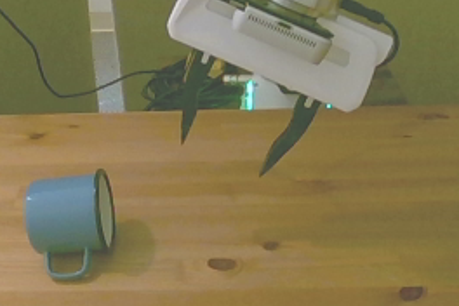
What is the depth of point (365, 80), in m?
0.64
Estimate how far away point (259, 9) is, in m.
0.63
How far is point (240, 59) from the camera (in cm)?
64.8
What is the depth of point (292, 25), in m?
0.63
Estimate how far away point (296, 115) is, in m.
0.67
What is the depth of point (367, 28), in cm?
63.3
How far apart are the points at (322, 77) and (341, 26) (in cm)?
4.9
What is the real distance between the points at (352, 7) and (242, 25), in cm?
10.1
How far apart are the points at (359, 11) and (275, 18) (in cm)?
7.6
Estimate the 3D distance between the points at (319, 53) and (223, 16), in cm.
9.5
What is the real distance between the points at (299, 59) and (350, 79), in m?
0.05
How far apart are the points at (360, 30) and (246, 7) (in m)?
0.11
